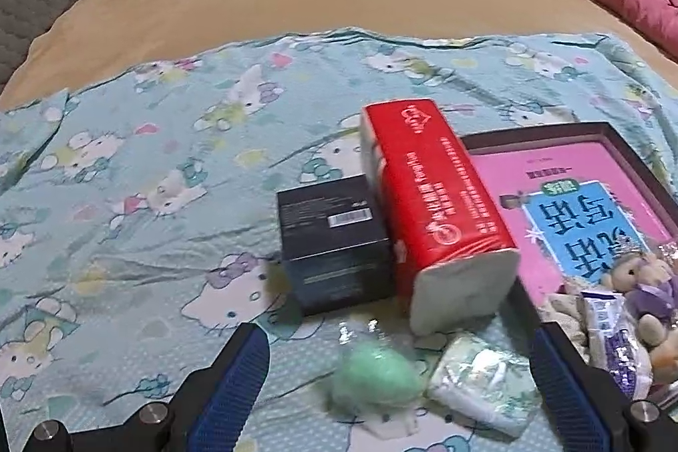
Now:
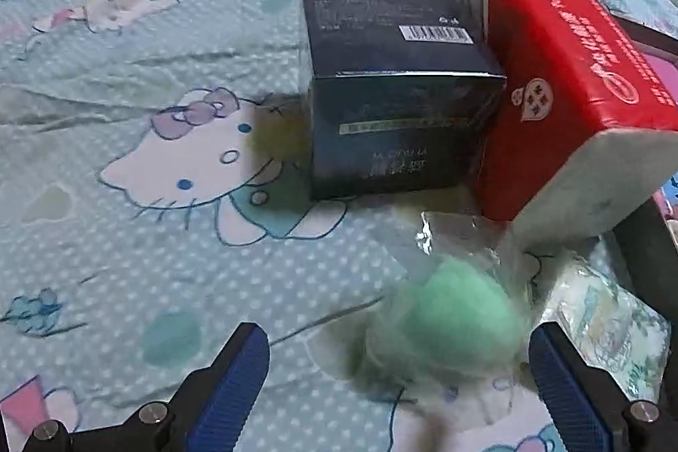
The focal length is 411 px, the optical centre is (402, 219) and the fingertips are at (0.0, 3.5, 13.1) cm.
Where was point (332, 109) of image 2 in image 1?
[297, 273]
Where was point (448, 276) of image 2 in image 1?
[361, 353]
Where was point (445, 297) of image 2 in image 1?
[359, 365]
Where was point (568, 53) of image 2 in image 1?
[414, 221]
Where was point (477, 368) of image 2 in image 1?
[398, 402]
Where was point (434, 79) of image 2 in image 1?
[347, 250]
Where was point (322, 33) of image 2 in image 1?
[286, 230]
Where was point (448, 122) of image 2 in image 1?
[366, 267]
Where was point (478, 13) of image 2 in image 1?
[378, 191]
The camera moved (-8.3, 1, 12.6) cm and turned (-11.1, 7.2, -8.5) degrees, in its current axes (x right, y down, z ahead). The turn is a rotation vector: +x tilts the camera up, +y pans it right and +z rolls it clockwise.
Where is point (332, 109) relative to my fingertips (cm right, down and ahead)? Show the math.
Match in image 1: (297, 273)
Lens distortion: small
With the camera's turn undone = (297, 273) rotated by (11.1, -7.2, 8.5) degrees = (239, 173)
Disparity in x = 239 - 332 = -93 px
Pixels from centre = 239 - 402 = -163 px
Depth = (focal length × move right - pixels from centre × move ahead) / disparity = (411 × (-8.3) - (-163) × 12.6) / (-93) = (-3411.3 - (-2053.8)) / (-93) = -1357.5 / (-93) = 14.6 cm
Right of the camera = (x - centre x) × depth / focal length = (332 - 402) × 14.6 / 411 = -2.5 cm
Down from the camera = (y - centre y) × depth / focal length = (109 - 219) × 14.6 / 411 = -3.9 cm
Offset = (right, down, depth) - fingertips = (-2.5, -3.9, 14.6) - (0.0, 3.5, 13.1) = (-2.5, -7.4, 1.5) cm
If I closed now, would that point be between the fingertips? no
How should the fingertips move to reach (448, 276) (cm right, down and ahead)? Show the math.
Match in image 1: (361, 353)
Lens distortion: small
With the camera's turn undone = (361, 353) rotated by (11.1, -7.2, 8.5) degrees = (297, 260)
Disparity in x = 297 - 448 = -151 px
Pixels from centre = 297 - 402 = -105 px
Depth = (focal length × move right - pixels from centre × move ahead) / disparity = (411 × (-8.3) - (-105) × 12.6) / (-151) = (-3411.3 - (-1323)) / (-151) = -2088.3 / (-151) = 13.8 cm
Right of the camera = (x - centre x) × depth / focal length = (448 - 402) × 13.8 / 411 = 1.5 cm
Down from the camera = (y - centre y) × depth / focal length = (276 - 219) × 13.8 / 411 = 1.9 cm
Offset = (right, down, depth) - fingertips = (1.5, 1.9, 13.8) - (0.0, 3.5, 13.1) = (1.5, -1.6, 0.7) cm
If I closed now, would that point be between the fingertips? maybe
